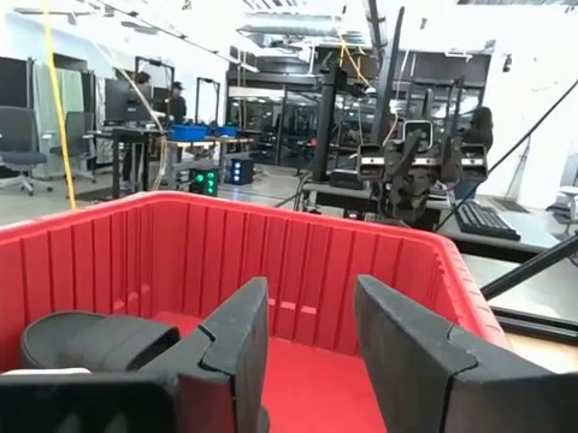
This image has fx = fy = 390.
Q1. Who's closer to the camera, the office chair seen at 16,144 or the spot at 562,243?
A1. Should be the spot at 562,243.

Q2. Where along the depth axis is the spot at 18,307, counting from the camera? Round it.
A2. Maybe 36 cm.

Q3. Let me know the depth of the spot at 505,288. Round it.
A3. 69 cm from the camera.

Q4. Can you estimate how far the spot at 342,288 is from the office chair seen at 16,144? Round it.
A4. 517 cm or so.

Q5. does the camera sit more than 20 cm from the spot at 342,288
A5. yes

